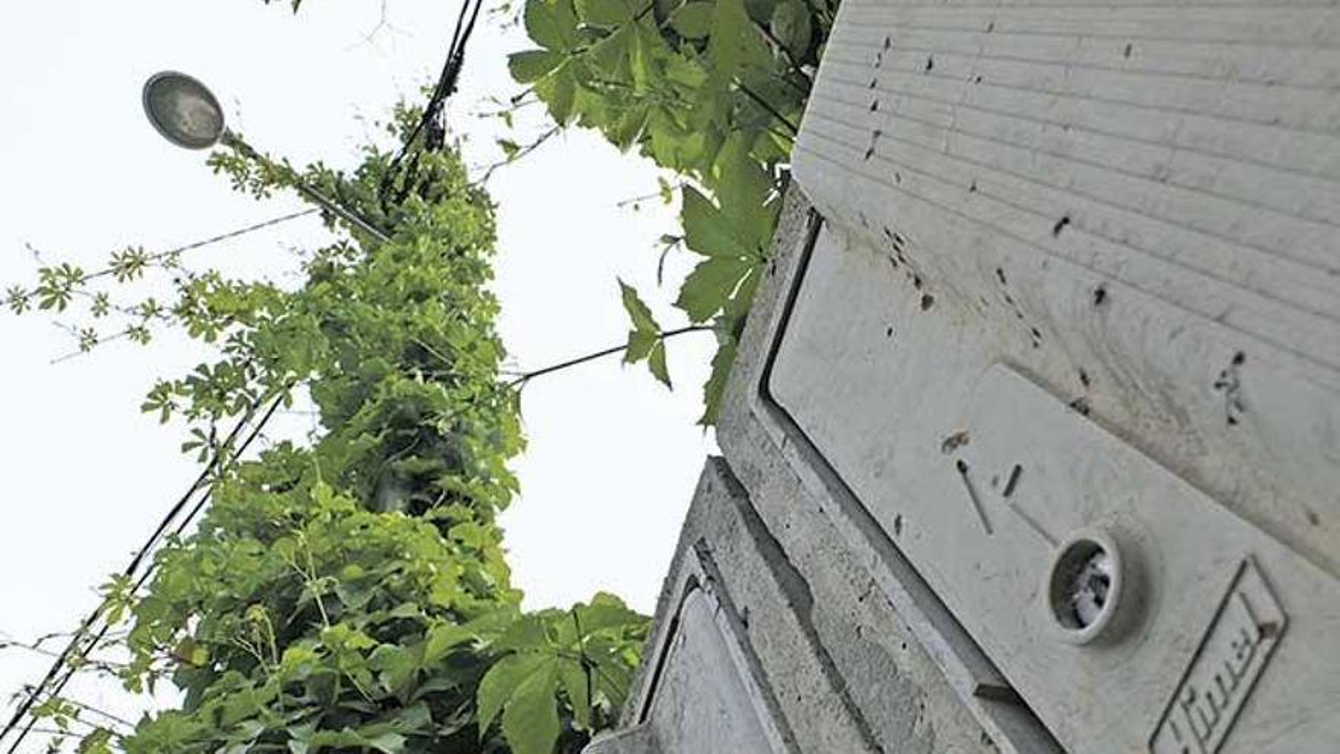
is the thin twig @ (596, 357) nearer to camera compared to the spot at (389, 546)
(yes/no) yes
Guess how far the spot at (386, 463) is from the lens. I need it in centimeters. about 435.0 cm
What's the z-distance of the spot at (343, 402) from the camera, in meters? about 4.654 m
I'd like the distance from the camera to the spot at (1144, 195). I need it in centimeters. about 169.9 cm
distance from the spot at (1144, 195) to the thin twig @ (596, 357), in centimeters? about 154.1 cm
